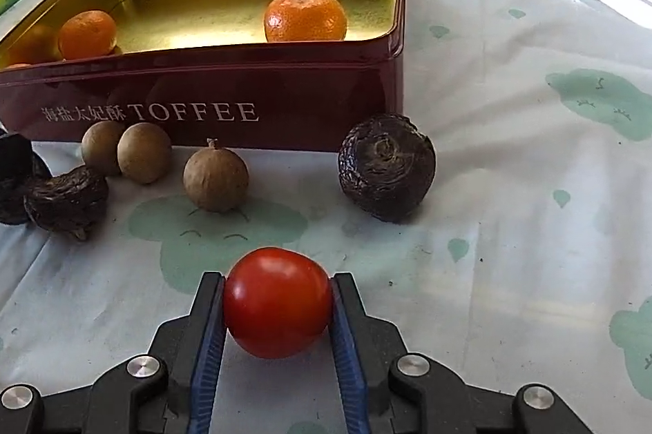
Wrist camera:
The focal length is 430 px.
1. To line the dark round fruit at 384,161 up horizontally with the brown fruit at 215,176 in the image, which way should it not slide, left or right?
right
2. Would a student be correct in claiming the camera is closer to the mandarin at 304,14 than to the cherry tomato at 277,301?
no
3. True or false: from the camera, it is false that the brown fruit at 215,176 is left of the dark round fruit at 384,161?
false
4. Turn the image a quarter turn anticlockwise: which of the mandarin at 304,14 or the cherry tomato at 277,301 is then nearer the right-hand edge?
the cherry tomato
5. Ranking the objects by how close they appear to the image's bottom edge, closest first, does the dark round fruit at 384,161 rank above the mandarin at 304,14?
yes
